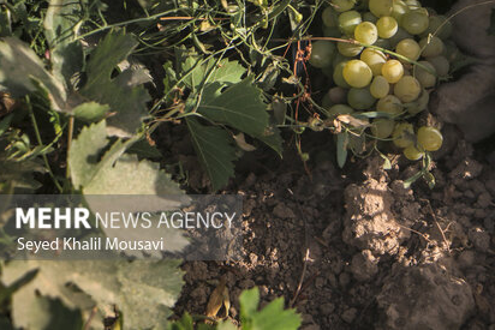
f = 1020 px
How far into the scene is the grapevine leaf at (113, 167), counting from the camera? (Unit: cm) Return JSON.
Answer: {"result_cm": 73.1}
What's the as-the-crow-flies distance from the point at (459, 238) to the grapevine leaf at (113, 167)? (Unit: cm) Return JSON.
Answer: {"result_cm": 29.4}
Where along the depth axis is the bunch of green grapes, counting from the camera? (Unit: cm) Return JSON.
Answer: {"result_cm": 86.2}
